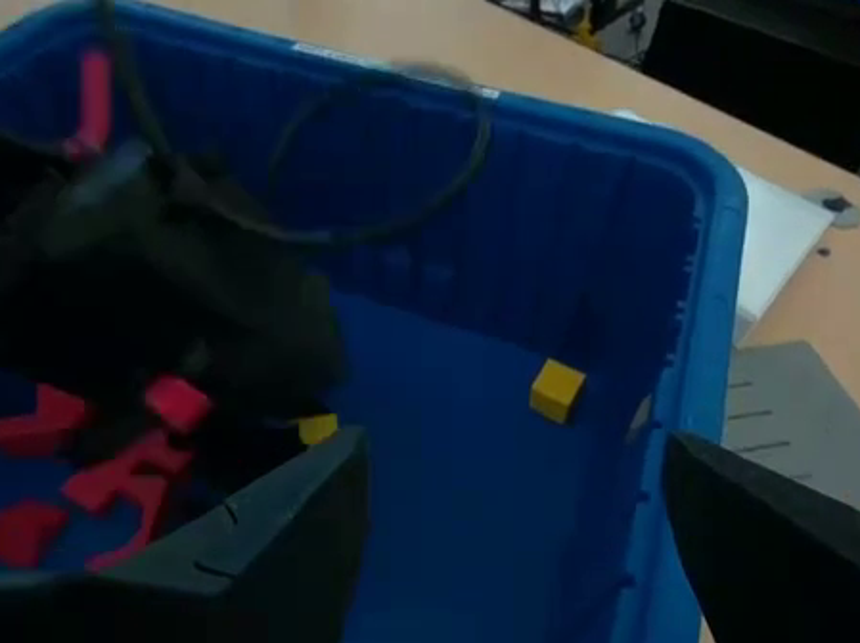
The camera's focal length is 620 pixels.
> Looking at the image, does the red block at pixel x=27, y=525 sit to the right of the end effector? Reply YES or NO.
NO
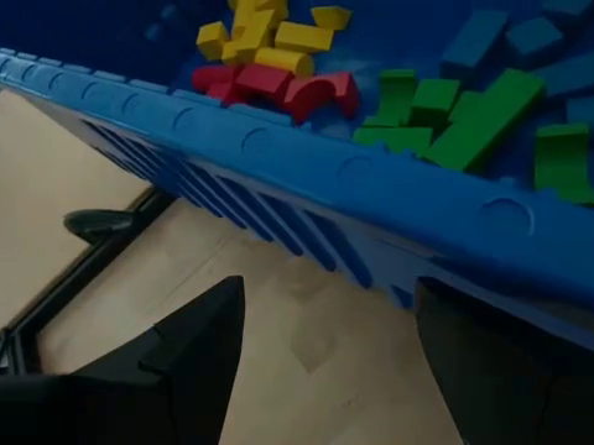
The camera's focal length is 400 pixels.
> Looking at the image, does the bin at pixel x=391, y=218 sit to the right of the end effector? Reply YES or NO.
YES
